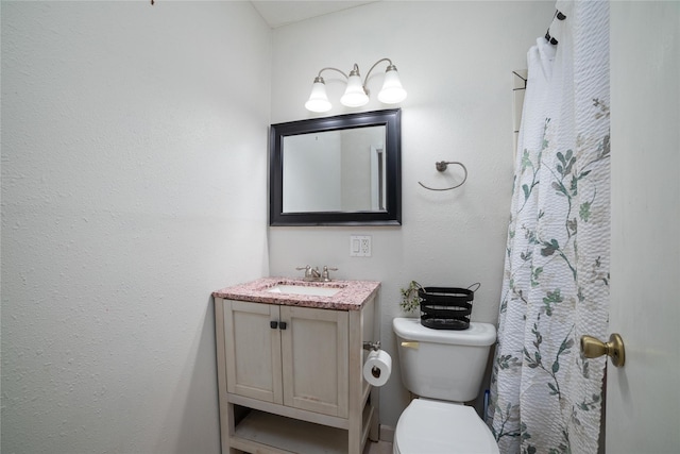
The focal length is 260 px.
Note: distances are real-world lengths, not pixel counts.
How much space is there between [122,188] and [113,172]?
0.05m

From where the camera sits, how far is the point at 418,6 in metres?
1.41

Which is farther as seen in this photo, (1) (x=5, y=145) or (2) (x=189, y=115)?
(2) (x=189, y=115)

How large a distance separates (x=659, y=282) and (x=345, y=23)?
175 cm

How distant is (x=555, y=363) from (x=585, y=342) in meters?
0.58

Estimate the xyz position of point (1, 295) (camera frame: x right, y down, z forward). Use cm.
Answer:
(-77, 15, 60)

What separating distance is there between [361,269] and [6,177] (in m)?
1.30

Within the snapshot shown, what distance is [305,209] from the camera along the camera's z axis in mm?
1591

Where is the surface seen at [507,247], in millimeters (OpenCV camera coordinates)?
(776, 94, 1222)

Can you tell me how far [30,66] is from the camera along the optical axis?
2.13ft

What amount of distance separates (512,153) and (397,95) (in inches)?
24.8

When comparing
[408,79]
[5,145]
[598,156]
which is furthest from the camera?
[408,79]

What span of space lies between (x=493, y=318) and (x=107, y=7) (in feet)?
6.26

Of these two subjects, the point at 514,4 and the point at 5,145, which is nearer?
the point at 5,145

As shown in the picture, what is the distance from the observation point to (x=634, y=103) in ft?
1.49

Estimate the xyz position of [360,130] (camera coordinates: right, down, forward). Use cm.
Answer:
(12, -55, 150)

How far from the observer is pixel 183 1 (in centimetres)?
105

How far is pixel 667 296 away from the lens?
37 cm

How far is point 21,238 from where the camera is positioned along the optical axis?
63cm

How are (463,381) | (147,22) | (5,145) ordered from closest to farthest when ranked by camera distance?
(5,145)
(147,22)
(463,381)

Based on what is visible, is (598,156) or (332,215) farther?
(332,215)

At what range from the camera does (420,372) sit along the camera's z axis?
3.94 ft

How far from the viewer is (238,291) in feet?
4.00
